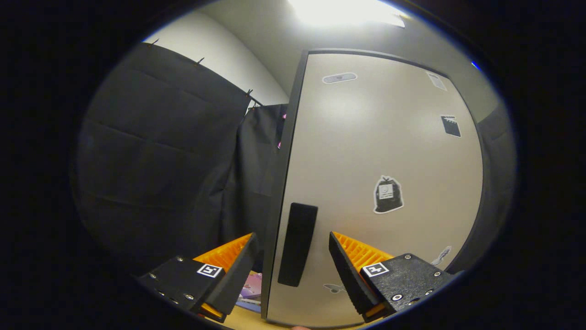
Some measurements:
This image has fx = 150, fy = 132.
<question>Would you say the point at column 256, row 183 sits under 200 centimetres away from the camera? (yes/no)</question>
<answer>Yes.</answer>
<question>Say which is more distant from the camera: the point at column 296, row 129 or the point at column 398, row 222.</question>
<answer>point at column 296, row 129</answer>
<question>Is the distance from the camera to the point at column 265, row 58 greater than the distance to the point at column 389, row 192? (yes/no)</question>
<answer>Yes.</answer>
